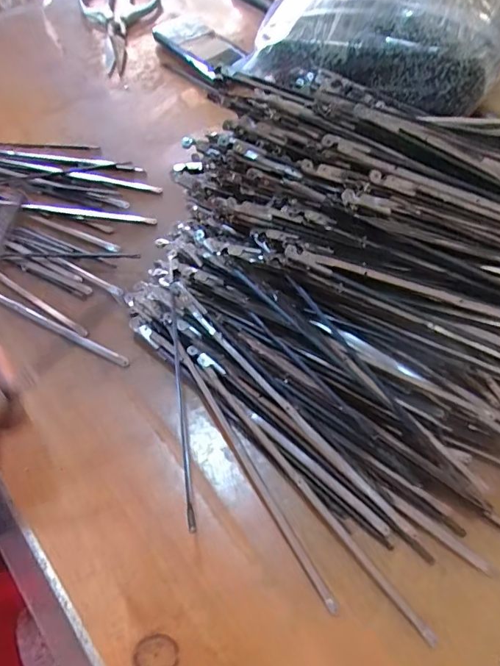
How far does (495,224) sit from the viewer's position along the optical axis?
265 millimetres

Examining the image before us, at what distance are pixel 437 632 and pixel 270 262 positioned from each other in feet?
0.653

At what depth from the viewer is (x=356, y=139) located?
0.256 meters

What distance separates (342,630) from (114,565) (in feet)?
0.383

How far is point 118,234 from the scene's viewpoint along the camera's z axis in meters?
0.349

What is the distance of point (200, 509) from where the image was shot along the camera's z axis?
9.86 inches

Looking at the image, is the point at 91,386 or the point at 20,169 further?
the point at 20,169

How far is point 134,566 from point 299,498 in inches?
3.63

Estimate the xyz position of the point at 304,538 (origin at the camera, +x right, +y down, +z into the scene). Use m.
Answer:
(0.028, 0.107, 0.242)

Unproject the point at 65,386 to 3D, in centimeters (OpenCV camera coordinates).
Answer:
(-11.7, 3.3, 28.4)

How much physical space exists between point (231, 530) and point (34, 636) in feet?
2.291

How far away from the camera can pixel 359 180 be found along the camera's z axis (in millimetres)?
254

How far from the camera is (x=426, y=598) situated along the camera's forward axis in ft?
0.757

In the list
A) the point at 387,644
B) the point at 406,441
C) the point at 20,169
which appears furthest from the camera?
the point at 20,169

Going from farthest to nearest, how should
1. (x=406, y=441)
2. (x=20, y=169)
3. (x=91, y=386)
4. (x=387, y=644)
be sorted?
(x=20, y=169)
(x=91, y=386)
(x=406, y=441)
(x=387, y=644)

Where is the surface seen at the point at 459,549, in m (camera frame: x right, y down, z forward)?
(0.107, 0.110, 0.240)

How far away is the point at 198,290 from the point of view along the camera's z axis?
11.16 inches

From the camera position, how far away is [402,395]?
25.5cm

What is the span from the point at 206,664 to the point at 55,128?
491mm

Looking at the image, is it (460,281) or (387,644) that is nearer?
(387,644)

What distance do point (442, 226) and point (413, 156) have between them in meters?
0.047

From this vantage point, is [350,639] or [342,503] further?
[342,503]

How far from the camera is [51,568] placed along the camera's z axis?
0.775ft
